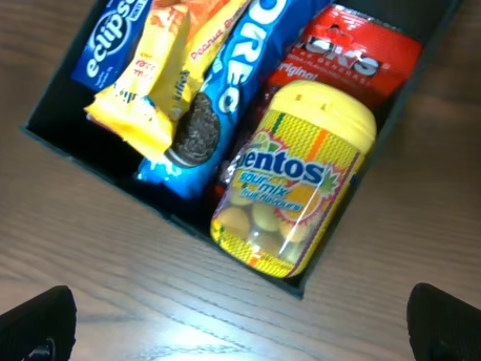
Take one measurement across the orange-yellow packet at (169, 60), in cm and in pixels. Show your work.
True size ≈ 4.1 cm
Edge pixels: (140, 41), (201, 81)
Size in pixels = √((201 - 140)² + (81 - 41)²) = 73 px
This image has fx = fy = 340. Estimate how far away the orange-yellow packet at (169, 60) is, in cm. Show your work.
Distance = focal length × true size / size in pixels = 340 × 4.1 / 73 = 19.1 cm
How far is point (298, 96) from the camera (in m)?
0.169
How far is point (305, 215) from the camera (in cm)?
16.3
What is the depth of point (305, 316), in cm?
23.3
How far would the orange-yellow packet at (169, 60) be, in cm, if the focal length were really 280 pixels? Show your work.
Distance = focal length × true size / size in pixels = 280 × 4.1 / 73 = 15.7 cm
